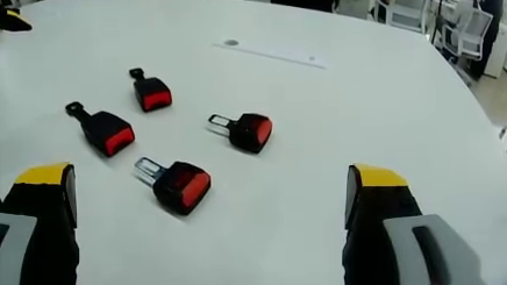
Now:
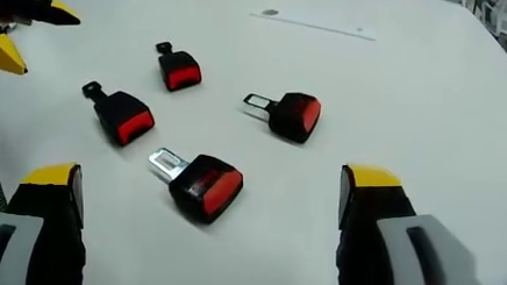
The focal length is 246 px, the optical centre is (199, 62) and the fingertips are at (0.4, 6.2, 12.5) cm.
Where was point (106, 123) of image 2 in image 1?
[92, 138]
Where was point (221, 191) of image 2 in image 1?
[195, 188]
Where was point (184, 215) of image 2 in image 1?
[165, 209]
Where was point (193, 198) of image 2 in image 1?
[173, 193]
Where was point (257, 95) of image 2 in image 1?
[219, 116]
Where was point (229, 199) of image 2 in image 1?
[201, 195]
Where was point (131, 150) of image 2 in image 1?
[116, 160]
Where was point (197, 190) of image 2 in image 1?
[176, 187]
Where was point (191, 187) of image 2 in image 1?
[171, 185]
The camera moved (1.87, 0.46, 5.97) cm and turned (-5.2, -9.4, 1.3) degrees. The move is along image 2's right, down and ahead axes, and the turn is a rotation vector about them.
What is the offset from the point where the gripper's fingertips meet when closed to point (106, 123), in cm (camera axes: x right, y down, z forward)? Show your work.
Match in image 1: (92, 138)
Lens distortion: too large to triangulate
Estimated depth ≈ 26.5 cm
Right of the camera ≈ -10.9 cm
Down from the camera ≈ 7.2 cm
Offset = (right, down, depth) − fingertips = (-10.9, 7.2, 26.5) − (0.4, 6.2, 12.5) = (-11.3, 1.0, 14.0) cm
Between the fingers? no
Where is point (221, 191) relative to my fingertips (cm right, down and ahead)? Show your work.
Match in image 1: (195, 188)
Lens distortion: significant, but it mostly cancels in the depth
Without the rotation = (195, 188) rotated by (5.2, 9.4, -1.3) degrees = (238, 162)
Disparity in y = 162 − 191 = -29 px
Pixels from centre = 162 − 62 = 100 px
Depth = (focal length × move down − pixels from centre × move ahead) ÷ disparity = (246 × 0.46 − 100 × 5.97) ÷ (-29) = (113.16 − 597) ÷ (-29) = -483.84 ÷ (-29) = 16.7 cm
Right of the camera ≈ 1.6 cm
Down from the camera ≈ 9.7 cm
Offset = (right, down, depth) − fingertips = (1.6, 9.7, 16.7) − (0.4, 6.2, 12.5) = (1.2, 3.5, 4.2) cm
Between the fingers? no
